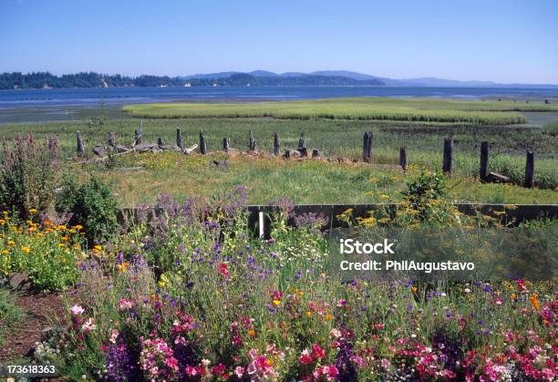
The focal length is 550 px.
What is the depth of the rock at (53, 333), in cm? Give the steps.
Opposite edges: (40, 336), (64, 330)
Physical size ≈ 22.3 cm
Size in the image = √((64 − 40)² + (336 − 330)²) = 25 px
Distance from the camera = focal length × physical size ÷ size in the image = 550 × 22.3 ÷ 25 = 490.6 cm
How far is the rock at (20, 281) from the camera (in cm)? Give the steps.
Opposite edges: (8, 282), (29, 282)
Physical size ≈ 24.9 cm
Size in the image = 29 − 8 = 21 px
Distance from the camera = focal length × physical size ÷ size in the image = 550 × 24.9 ÷ 21 = 652.1 cm
